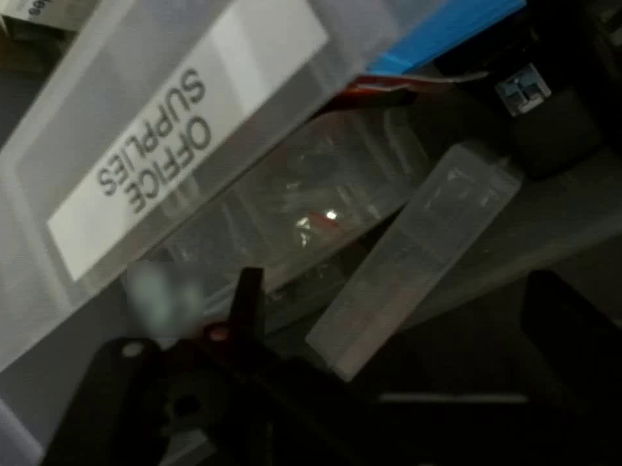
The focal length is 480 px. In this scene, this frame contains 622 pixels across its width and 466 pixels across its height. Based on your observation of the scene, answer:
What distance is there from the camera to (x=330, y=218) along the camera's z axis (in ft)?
0.501

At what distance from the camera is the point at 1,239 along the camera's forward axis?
5.44 inches

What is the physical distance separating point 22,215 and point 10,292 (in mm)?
25

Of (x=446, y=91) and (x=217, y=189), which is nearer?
(x=217, y=189)

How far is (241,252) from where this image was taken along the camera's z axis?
17.2 cm

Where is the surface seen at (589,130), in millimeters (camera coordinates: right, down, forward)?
(87, -32, 149)

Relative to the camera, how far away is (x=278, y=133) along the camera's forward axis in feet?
0.283

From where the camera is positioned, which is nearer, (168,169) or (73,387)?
(168,169)

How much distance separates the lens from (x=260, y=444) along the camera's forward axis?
0.096 m

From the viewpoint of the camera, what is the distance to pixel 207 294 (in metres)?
0.184

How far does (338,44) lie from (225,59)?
0.081 feet

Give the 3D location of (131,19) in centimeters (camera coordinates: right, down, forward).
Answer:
(-4.0, -4.7, 10.4)

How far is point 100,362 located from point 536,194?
264 mm

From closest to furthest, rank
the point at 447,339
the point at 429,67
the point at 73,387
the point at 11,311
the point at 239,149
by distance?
the point at 239,149
the point at 11,311
the point at 429,67
the point at 73,387
the point at 447,339

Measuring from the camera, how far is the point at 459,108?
0.577 ft

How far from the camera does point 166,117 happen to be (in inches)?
3.92

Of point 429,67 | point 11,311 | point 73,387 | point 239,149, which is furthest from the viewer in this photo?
point 73,387

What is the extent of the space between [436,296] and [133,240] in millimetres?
259

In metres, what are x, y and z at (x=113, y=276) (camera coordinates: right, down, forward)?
(-0.048, 0.010, 0.114)

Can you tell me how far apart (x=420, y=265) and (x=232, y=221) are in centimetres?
6.8

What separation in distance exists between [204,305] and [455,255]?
0.316ft

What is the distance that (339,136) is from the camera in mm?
155

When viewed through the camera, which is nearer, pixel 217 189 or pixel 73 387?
pixel 217 189
